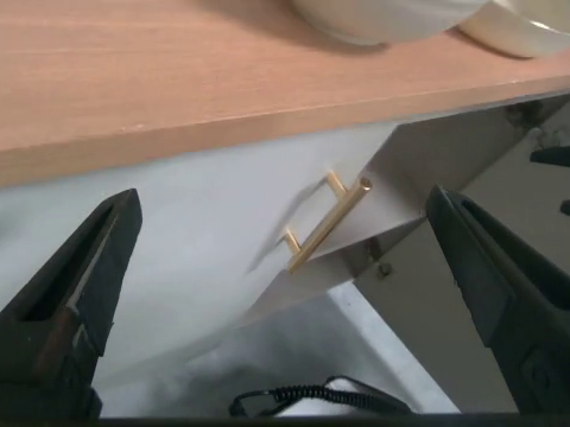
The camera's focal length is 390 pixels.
1. Distance of the surface at (x=71, y=272) from the lens? Roughly is fine. Write numbers in words.
four inches
2. Would the surface at (x=290, y=339) be farther from the viewpoint than the surface at (x=81, y=292)?
yep
3. camera to the surface at (x=8, y=332) longer than camera to the surface at (x=203, y=138)?
nope
4. Give me the direct distance from the surface at (x=4, y=326) to the surface at (x=462, y=246). Roughly is fine. Write numbers in words.
five inches
5. Looking at this photo, is the surface at (x=4, y=326) or the surface at (x=462, y=246) farther from where the picture was taken?
the surface at (x=462, y=246)
